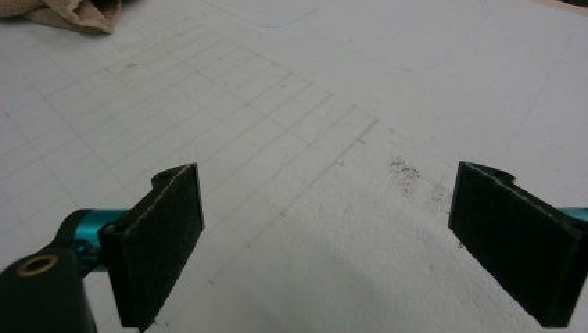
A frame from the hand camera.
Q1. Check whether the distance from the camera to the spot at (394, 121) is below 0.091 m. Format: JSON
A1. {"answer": false}

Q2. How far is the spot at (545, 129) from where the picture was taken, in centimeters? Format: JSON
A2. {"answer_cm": 20}

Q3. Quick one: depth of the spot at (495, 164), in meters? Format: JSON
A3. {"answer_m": 0.18}

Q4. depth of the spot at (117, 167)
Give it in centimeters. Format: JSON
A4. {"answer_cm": 18}

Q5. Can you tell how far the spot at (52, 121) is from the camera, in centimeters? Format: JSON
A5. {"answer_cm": 20}

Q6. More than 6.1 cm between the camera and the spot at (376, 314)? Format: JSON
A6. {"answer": true}

